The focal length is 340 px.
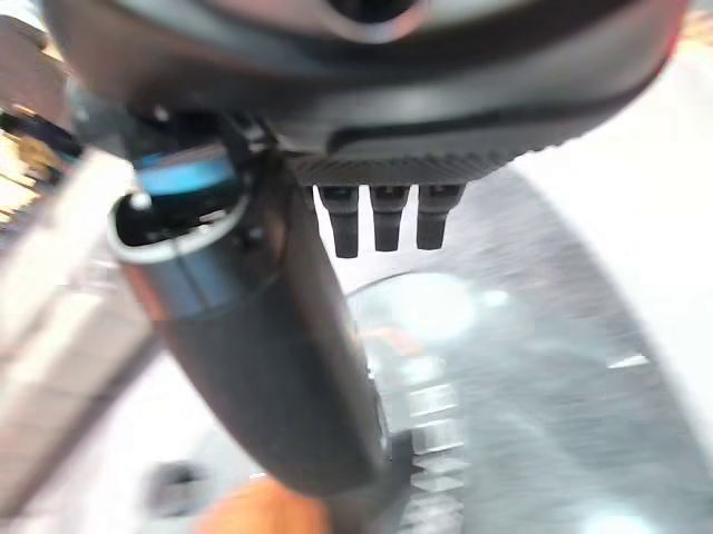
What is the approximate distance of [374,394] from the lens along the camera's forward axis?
0.086 m

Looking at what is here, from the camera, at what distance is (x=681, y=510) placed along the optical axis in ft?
0.752

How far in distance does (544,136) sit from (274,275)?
50 mm

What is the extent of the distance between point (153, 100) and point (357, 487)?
91 mm

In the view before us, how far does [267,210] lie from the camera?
0.053m

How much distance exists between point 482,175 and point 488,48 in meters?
0.035

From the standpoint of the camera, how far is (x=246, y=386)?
57mm

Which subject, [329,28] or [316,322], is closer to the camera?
[329,28]

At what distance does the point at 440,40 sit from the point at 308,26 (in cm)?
1.7

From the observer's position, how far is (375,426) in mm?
84

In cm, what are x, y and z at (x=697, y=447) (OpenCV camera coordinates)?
(28.5, 14.3, 27.3)

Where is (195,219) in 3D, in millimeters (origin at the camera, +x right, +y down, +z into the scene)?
(-26, -9, 54)

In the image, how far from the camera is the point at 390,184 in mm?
81

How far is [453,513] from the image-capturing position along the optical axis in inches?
9.87

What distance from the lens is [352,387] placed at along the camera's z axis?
73 mm

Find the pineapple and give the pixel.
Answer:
[262, 513]

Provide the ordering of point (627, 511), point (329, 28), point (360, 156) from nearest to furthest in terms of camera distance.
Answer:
point (329, 28)
point (360, 156)
point (627, 511)

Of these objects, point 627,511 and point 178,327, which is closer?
point 178,327
